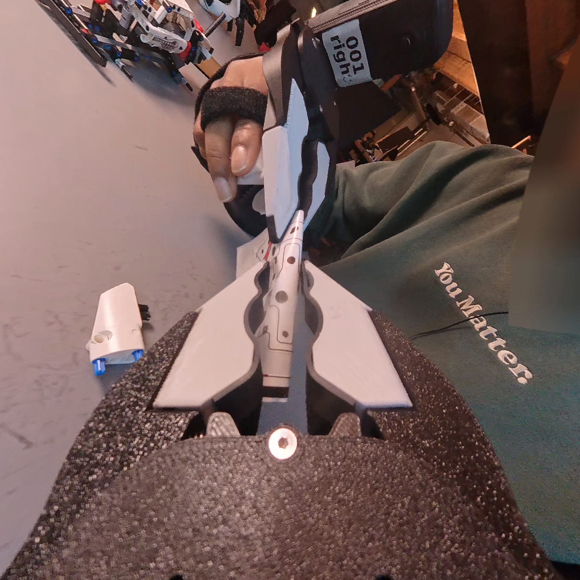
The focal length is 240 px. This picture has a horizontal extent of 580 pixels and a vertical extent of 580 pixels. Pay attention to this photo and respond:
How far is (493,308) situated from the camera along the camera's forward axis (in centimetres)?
22.7

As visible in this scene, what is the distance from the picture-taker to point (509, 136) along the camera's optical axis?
3891mm

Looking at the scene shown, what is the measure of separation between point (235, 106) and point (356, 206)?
0.28m

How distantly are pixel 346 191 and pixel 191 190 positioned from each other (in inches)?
9.67

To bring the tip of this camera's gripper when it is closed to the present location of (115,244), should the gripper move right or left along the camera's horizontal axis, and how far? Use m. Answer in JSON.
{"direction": "left", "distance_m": 0.130}

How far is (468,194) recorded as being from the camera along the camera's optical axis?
0.29m

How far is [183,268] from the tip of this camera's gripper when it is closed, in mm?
114

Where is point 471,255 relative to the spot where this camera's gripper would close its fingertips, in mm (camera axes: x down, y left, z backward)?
(-23, -193, -107)

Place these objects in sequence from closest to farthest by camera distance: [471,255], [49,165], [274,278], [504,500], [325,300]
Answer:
[504,500]
[325,300]
[274,278]
[49,165]
[471,255]

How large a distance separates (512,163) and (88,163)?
42.8cm

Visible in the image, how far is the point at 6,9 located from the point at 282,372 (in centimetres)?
39.1

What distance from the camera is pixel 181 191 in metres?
0.26

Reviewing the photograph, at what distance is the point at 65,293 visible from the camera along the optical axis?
0.473ft

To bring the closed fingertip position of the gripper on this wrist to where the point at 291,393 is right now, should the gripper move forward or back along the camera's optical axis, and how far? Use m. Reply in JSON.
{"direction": "forward", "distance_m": 0.082}

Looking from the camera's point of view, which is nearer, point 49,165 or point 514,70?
point 49,165

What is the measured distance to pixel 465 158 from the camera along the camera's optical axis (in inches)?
11.76

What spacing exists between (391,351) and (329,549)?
0.174 feet

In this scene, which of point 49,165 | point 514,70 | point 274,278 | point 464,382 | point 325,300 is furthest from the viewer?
point 514,70

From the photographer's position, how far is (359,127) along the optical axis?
103.2 centimetres

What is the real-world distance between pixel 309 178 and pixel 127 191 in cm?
16.1

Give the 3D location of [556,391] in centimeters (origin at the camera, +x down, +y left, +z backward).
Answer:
(7.7, -20.2, -18.4)

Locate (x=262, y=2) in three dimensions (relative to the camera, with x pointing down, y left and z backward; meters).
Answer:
(-3.154, 0.306, -2.667)

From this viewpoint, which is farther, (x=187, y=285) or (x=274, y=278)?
(x=187, y=285)

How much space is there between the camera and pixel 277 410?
0.21 meters

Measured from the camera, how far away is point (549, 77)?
125.04 inches

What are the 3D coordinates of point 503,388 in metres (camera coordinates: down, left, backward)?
(0.081, -0.177, -0.201)

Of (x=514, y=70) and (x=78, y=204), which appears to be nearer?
(x=78, y=204)
